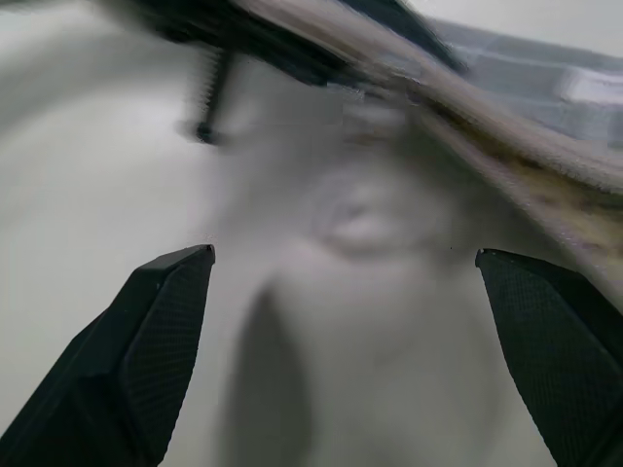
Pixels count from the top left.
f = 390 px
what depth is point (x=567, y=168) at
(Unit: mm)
83 mm.
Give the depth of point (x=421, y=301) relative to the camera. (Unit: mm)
115 mm.
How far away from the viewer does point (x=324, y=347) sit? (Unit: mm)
112 mm.
